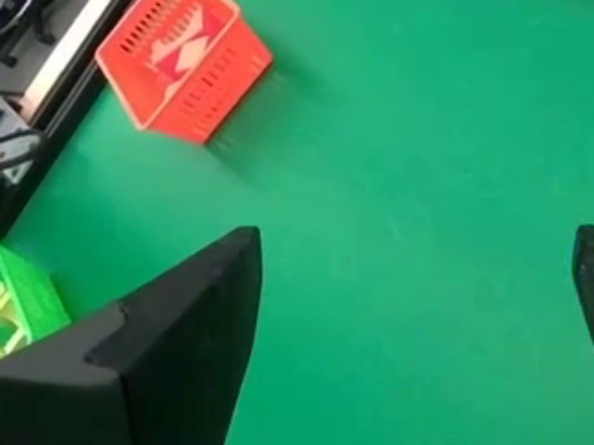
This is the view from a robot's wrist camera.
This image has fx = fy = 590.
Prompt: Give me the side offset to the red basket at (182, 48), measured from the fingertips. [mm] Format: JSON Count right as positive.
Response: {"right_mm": -153}

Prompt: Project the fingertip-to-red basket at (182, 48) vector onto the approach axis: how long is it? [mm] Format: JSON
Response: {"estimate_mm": 379}

